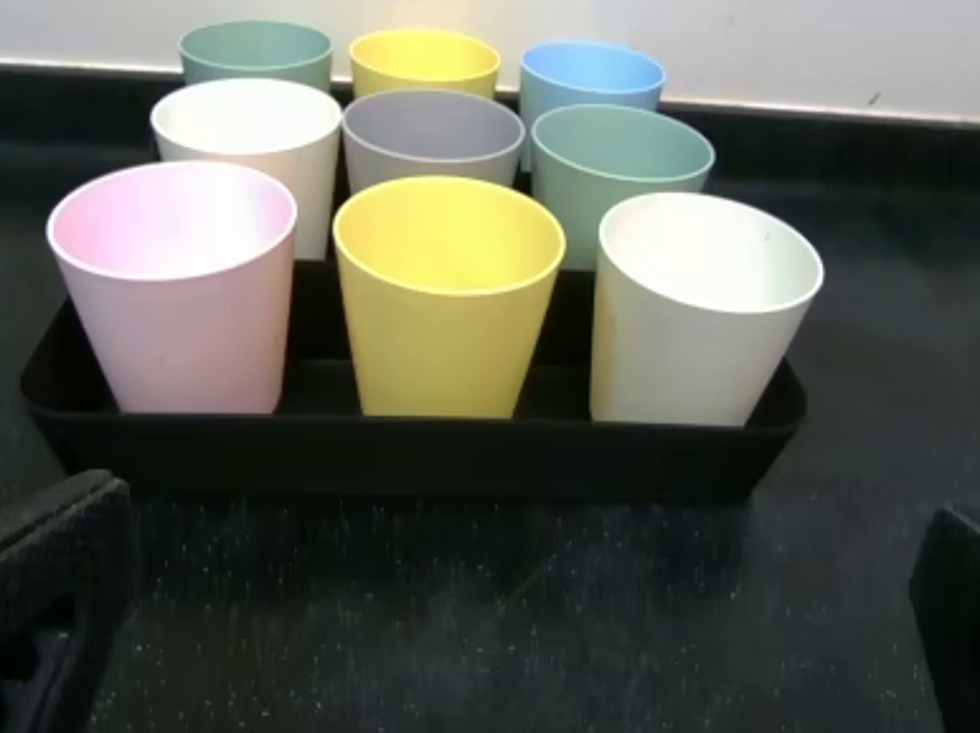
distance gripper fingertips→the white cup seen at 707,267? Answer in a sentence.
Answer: The gap from the gripper tips to the white cup seen at 707,267 is around 9.1 inches.
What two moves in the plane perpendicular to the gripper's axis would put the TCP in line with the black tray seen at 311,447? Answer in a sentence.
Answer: In the gripper's own frame, pointing the fingers straight at the black tray seen at 311,447 calls for a shift of 2.5 inches left and 3.6 inches down.
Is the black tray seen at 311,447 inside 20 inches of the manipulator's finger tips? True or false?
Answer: true
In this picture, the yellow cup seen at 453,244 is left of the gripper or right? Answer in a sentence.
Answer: Aligning the TCP with the yellow cup seen at 453,244 requires a shift to the left.
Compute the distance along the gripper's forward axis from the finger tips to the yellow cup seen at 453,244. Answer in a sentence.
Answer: In the gripper's forward direction, the gap from the tips to the yellow cup seen at 453,244 measures 8.0 inches.
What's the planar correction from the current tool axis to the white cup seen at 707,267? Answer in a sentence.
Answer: To center the white cup seen at 707,267 on the tool axis, the gripper moves 2.7 inches right and 2.2 inches down.
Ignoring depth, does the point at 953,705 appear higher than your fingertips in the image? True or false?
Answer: False.
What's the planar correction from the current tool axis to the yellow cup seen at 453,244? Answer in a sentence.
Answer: In gripper coordinates, pointing the fingers straight at the yellow cup seen at 453,244 calls for a shift of 1.0 inches left and 1.8 inches down.
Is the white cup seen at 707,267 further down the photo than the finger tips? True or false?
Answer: False.
